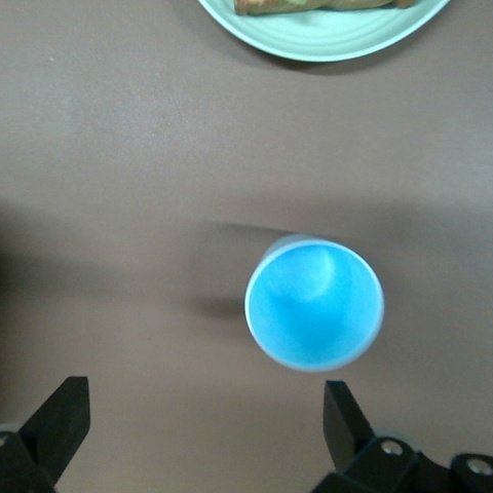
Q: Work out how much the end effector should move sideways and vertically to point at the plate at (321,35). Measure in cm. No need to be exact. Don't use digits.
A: Right by seven centimetres and up by twenty centimetres.
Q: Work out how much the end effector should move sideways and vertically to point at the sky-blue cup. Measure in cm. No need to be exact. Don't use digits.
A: Right by seven centimetres and up by one centimetre.
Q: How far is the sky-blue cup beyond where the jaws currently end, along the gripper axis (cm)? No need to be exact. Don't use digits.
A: Fourteen centimetres.
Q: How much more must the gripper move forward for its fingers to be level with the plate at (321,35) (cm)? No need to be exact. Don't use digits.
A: Twelve centimetres.
